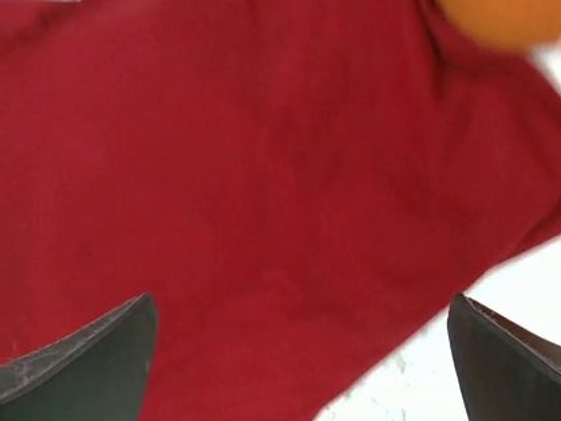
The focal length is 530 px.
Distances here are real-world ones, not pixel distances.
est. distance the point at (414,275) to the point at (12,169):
36.0 cm
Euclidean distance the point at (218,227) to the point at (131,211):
7.9 cm
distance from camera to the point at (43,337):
44.8 cm
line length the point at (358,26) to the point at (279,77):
6.9 cm
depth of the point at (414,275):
34.7 cm
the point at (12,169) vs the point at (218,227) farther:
The point at (12,169)
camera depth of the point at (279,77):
40.5 cm
